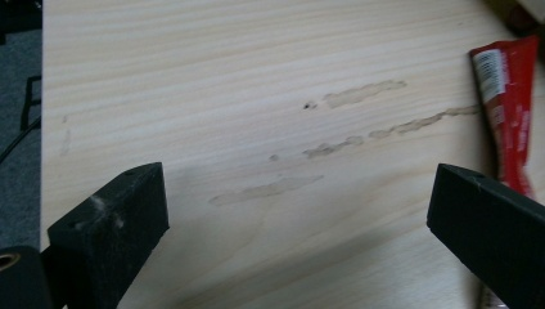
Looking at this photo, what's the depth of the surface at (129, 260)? 69 mm
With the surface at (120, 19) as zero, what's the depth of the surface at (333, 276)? -46 mm
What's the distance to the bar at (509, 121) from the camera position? 125 mm
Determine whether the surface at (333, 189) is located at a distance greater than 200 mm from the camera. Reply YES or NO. NO
